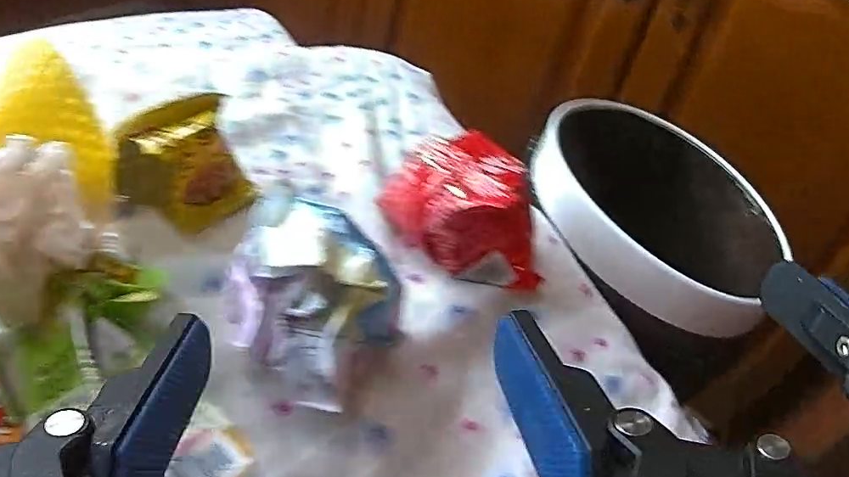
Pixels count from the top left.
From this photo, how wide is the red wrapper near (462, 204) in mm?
75 millimeters
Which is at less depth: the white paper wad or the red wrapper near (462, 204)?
the white paper wad
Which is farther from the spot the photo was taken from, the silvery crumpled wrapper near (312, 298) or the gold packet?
the gold packet
